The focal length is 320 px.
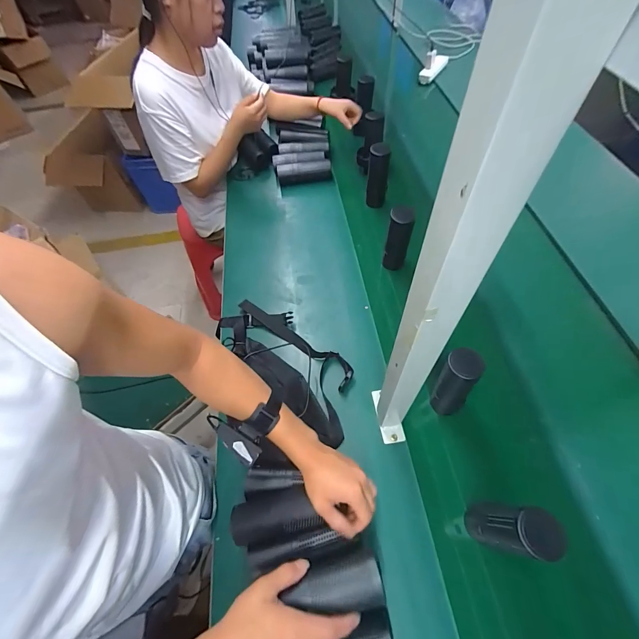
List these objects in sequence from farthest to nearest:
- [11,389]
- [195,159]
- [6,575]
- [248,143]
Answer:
1. [248,143]
2. [195,159]
3. [6,575]
4. [11,389]

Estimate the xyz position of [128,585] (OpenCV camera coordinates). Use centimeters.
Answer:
(-22.3, 31.0, 37.2)

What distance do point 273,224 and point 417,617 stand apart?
90.9cm

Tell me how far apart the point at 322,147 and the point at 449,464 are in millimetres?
976

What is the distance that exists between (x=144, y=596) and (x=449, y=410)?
1.732 ft

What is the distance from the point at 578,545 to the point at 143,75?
1.324 meters

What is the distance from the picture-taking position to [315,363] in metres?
0.687

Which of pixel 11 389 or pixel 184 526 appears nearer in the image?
pixel 11 389

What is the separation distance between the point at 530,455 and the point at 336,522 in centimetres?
39.8

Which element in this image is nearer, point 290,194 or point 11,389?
point 11,389

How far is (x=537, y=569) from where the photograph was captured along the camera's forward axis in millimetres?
499

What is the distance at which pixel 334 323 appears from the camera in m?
0.720

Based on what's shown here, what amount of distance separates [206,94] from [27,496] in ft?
3.365

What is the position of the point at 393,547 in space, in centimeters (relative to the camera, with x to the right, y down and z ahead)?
(11.6, 35.6, 49.8)

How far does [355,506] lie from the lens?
1.374 feet

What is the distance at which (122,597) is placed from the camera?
0.368 metres

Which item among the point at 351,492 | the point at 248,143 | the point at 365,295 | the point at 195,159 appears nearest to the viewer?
the point at 351,492

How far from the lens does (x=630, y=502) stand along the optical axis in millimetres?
507

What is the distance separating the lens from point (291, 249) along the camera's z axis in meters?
0.866

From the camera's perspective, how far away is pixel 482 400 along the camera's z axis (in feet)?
2.132

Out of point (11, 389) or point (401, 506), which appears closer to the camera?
point (11, 389)

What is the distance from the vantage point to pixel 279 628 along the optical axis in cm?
33.3

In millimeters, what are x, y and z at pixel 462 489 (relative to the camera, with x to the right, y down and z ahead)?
(263, 313, 587)
